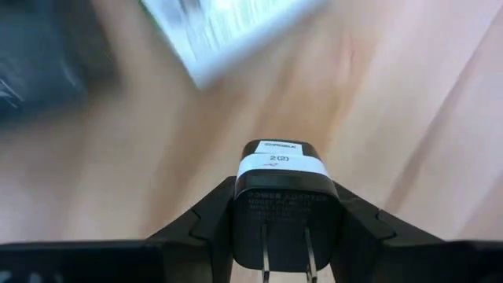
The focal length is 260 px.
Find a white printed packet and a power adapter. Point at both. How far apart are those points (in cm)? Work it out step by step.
White printed packet: at (215, 30), depth ≈ 15.3 cm
Power adapter: at (285, 205), depth ≈ 7.4 cm
Difference in the image plane ≈ 9.2 cm
Depth difference = 15.3 − 7.4 = 7.9 cm
Distance = √(difference in the image plane² + depth difference²) = √(9.2² + 7.9²) = 12.1 cm
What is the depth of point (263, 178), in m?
0.075
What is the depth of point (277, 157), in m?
0.087
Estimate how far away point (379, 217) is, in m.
0.069
